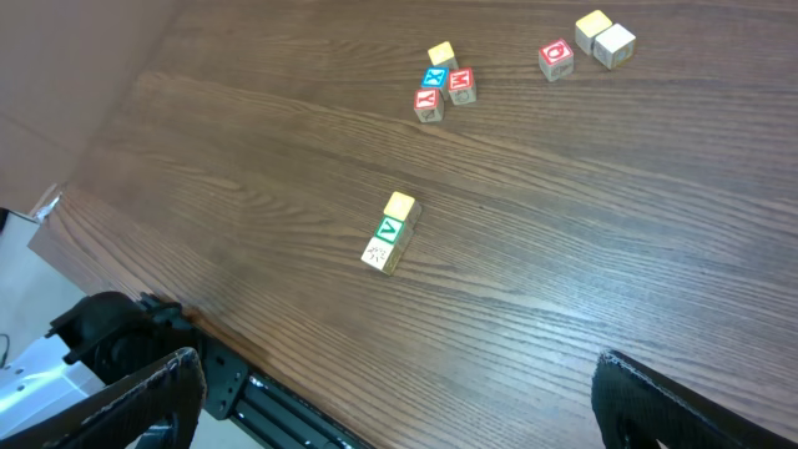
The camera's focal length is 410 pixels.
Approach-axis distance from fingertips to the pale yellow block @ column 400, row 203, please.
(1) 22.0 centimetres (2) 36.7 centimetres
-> 2
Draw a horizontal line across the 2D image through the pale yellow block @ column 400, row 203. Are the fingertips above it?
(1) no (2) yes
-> 1
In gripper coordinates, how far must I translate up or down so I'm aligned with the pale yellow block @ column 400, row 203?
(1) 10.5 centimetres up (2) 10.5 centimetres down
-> 2
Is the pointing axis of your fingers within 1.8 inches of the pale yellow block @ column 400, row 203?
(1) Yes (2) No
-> 2
